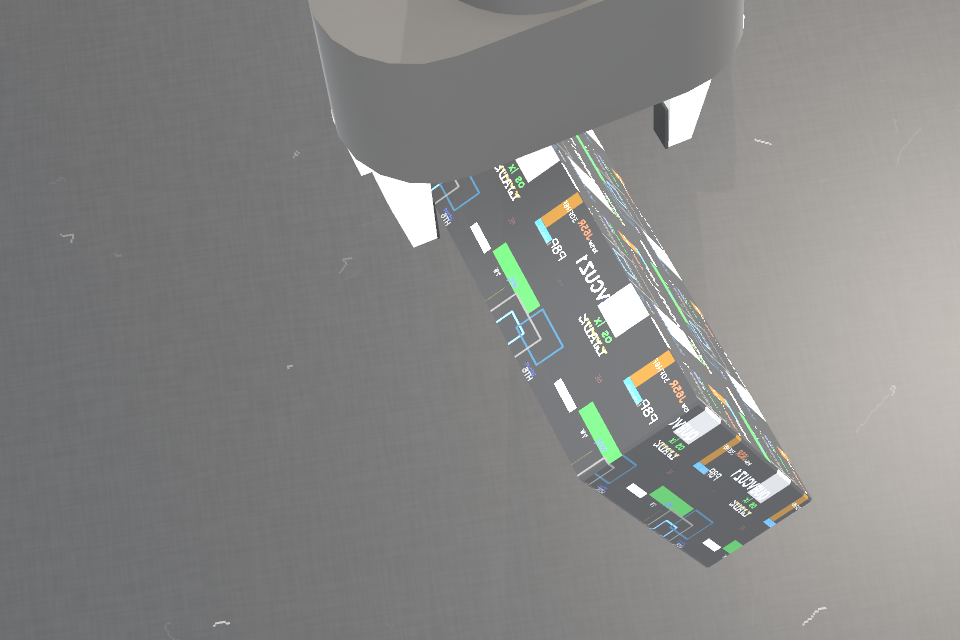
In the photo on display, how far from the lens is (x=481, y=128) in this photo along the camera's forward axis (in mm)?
524

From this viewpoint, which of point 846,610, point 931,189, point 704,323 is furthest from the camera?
point 931,189

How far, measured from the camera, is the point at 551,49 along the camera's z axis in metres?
0.511

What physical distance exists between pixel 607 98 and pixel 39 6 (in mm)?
376

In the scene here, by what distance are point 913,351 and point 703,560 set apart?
216mm

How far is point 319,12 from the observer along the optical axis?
20.06 inches

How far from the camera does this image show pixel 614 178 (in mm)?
651

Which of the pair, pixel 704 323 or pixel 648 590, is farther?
pixel 648 590

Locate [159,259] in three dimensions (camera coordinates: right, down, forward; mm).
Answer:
(-121, -23, 801)

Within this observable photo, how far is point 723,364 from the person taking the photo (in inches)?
23.98

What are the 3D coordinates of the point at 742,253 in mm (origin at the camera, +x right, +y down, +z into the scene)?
(99, -25, 800)

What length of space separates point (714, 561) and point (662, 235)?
22.3 cm

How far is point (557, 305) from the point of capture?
554mm

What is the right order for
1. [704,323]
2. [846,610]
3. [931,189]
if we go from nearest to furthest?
[704,323], [846,610], [931,189]

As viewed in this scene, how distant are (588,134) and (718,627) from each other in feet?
0.634

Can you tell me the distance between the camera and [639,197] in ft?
2.656

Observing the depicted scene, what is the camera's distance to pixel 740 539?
0.600 m

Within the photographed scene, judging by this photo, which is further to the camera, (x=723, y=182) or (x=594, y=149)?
(x=723, y=182)

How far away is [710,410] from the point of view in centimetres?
53.3

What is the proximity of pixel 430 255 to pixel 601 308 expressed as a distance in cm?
25.9

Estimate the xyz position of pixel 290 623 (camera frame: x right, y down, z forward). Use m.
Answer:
(-0.067, 0.107, 0.748)

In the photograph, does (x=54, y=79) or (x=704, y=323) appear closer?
(x=704, y=323)

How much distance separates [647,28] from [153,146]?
34.2 cm
